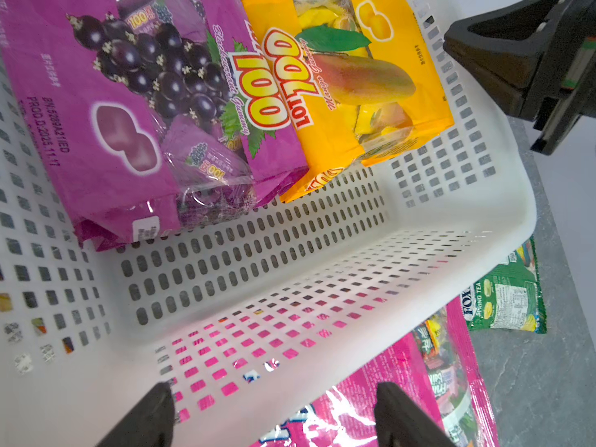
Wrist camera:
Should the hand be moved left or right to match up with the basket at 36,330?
The basket at 36,330 lies to the gripper's left.
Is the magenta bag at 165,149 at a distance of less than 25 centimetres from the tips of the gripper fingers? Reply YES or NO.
YES
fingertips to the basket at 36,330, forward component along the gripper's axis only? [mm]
To be level with the basket at 36,330, the gripper must still advance 19 millimetres.
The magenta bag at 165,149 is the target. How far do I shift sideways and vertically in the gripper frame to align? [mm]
Aligning the claw with the magenta bag at 165,149 in the gripper's own frame takes 57 millimetres left and 62 millimetres up.
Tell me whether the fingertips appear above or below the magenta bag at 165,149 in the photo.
The fingertips appear below the magenta bag at 165,149 in the photo.
